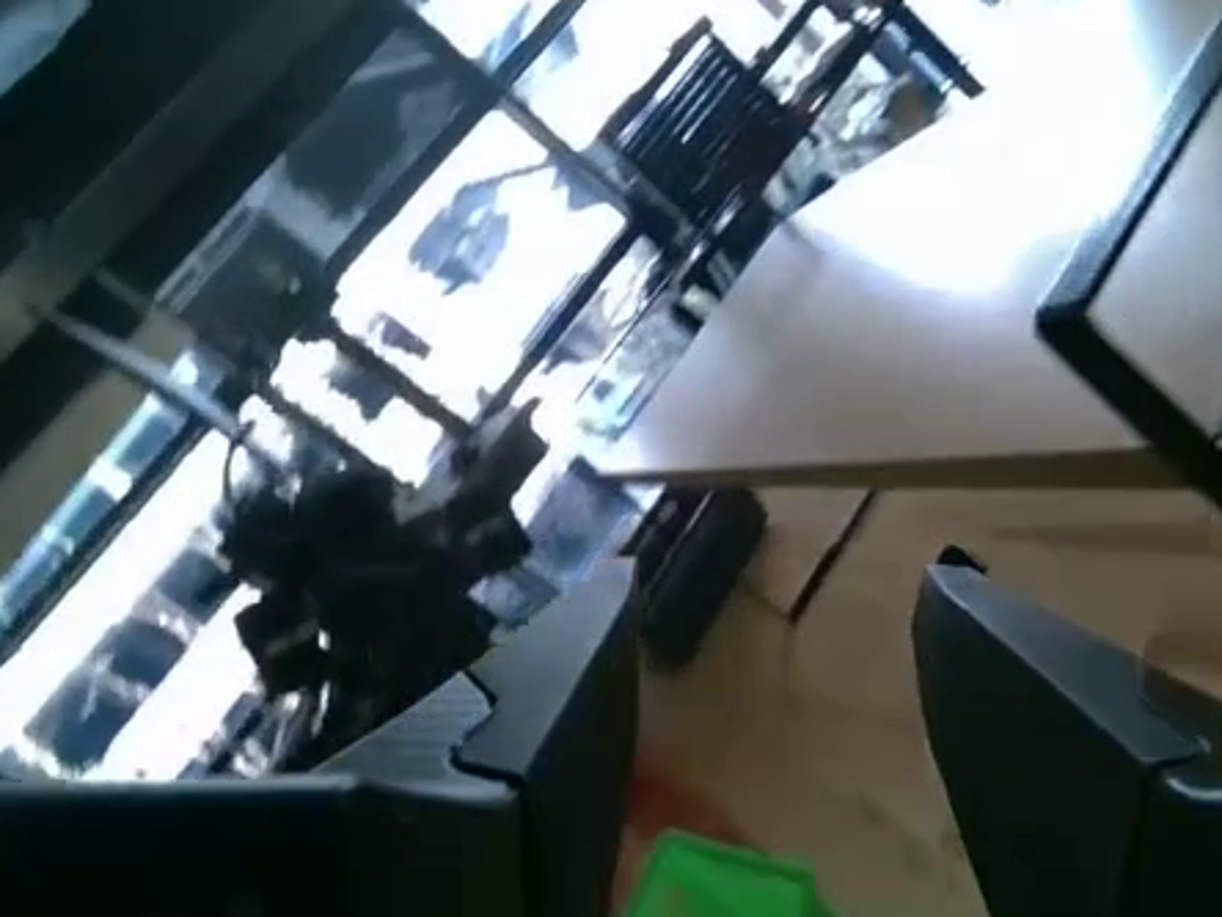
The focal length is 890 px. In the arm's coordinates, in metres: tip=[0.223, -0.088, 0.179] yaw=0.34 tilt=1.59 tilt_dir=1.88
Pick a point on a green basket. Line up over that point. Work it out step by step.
Green basket: pixel (716, 890)
Where the gripper would land: below the image
Offset right in the image ≈ -0.181 m
Offset up in the image ≈ 0.190 m
Image right, in the arm's axes = (cos(yaw), sin(yaw)) = (cos(0.34), sin(0.34)) = (0.943, 0.333)
Image up, in the arm's axes = (-sin(yaw), cos(yaw)) = (-0.333, 0.943)
Move = offset right * image right + offset up * image up = -0.181 * (0.943, 0.333) + 0.190 * (-0.333, 0.943) = (-0.234, 0.119) m
Target = tip + move = (0.223, -0.088) + (-0.234, 0.119) = (-0.011, 0.031) m
Length of the move = sqrt((-0.234)^2 + 0.119^2) = 0.263 m
Lined up already (within 0.02 m)? 0.263 >= 0.02, so no
